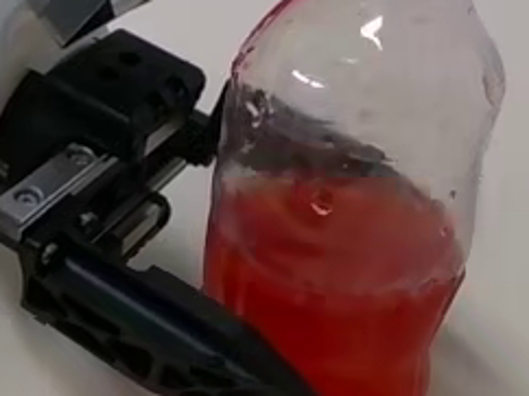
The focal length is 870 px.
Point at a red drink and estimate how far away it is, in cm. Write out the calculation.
Position in the image: (328, 327)
Endpoints: (221, 127), (478, 183)
Size in the image = √((478 - 221)² + (183 - 127)²) = 263 px
Actual size ≈ 5.5 cm
Distance from the camera = focal length × actual size / size in the image = 870 × 5.5 / 263 = 18.2 cm
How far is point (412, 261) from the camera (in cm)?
18.1
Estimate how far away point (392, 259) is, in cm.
18.0
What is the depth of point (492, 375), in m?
0.262
